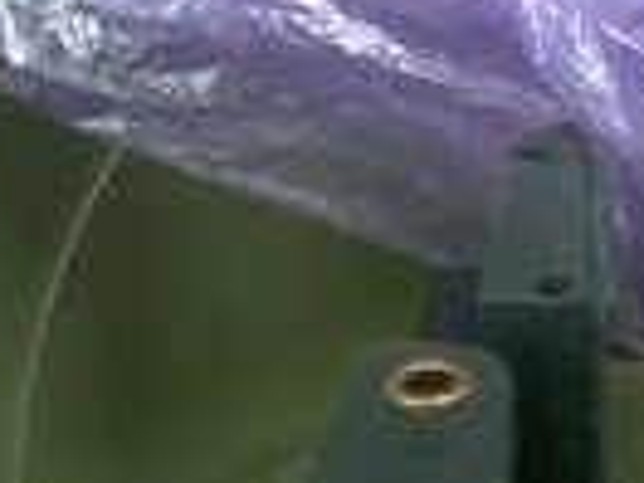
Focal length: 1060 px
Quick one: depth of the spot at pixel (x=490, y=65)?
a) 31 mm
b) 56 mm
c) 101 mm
c
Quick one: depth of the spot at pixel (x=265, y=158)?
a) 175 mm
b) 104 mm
b
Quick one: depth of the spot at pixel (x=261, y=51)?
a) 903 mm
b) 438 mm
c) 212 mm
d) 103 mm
d
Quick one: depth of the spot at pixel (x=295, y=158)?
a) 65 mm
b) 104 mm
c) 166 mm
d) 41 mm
b
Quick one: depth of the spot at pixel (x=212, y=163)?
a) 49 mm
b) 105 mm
b
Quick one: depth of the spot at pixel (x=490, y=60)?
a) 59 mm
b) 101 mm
b
